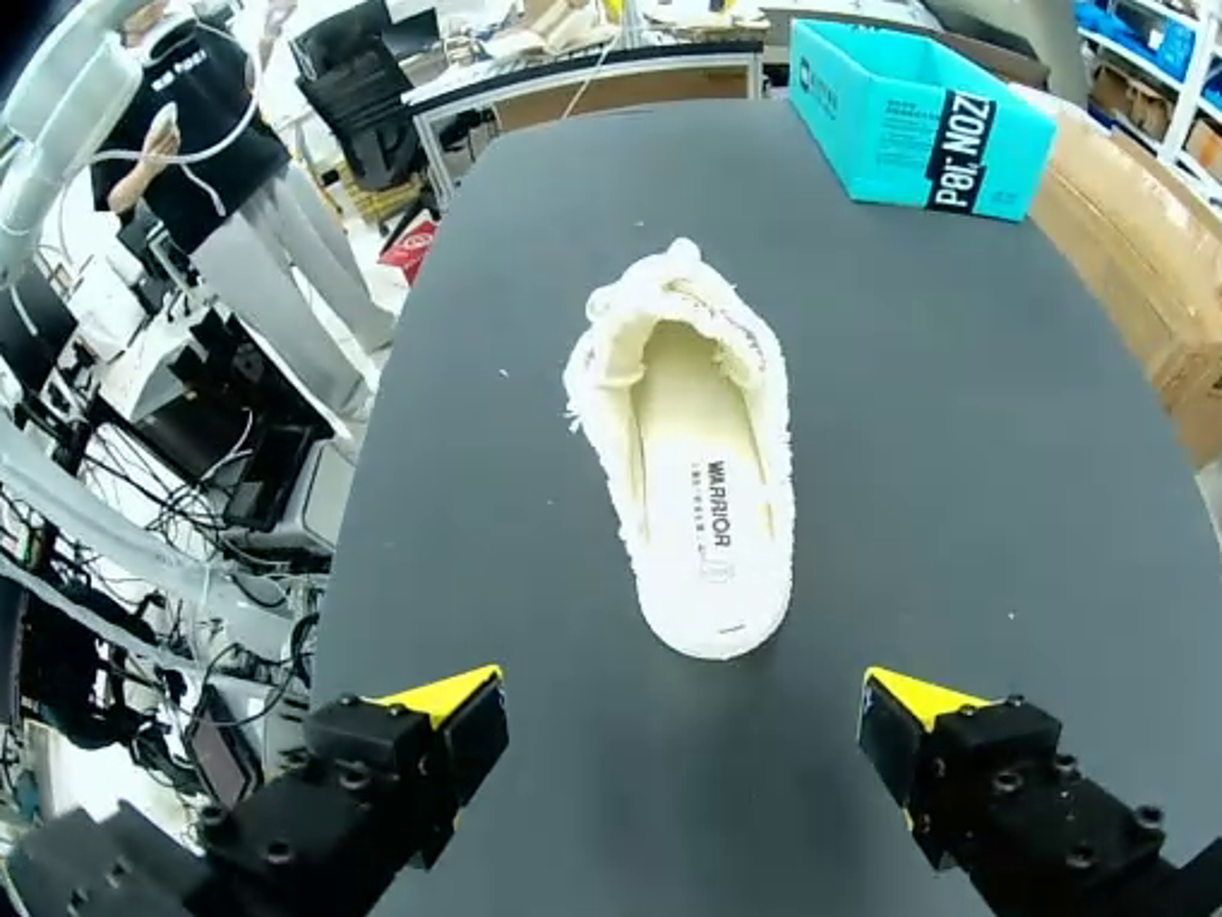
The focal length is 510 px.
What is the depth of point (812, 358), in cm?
33.7
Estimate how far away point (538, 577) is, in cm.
27.5
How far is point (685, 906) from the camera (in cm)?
18.3
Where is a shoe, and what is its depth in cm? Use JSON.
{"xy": [692, 459], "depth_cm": 28.0}
